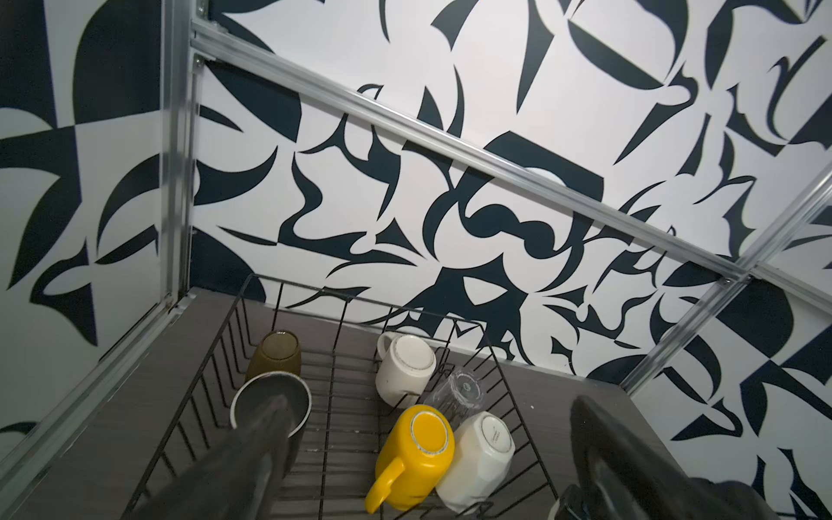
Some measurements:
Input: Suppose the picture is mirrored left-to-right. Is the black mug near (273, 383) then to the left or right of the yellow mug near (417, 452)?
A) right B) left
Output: A
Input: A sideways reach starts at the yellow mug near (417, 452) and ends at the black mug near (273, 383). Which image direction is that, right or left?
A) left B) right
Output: A
